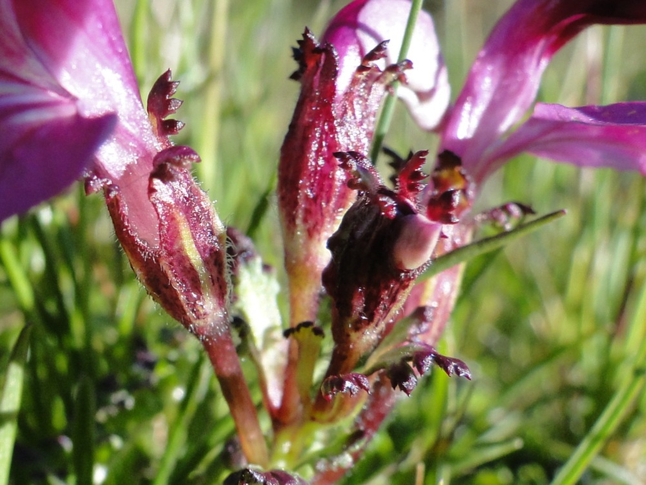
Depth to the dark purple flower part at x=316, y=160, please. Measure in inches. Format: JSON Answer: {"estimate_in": 1.7}
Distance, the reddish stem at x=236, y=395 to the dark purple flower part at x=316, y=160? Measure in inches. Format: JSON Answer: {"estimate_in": 0.4}
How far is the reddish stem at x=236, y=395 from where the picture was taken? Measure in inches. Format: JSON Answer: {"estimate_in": 1.7}
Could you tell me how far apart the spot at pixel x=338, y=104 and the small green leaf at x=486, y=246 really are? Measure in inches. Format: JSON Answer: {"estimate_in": 0.3}
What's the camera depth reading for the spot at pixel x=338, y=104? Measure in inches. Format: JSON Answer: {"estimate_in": 1.7}
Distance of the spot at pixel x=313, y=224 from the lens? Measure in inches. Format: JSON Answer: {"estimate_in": 1.7}
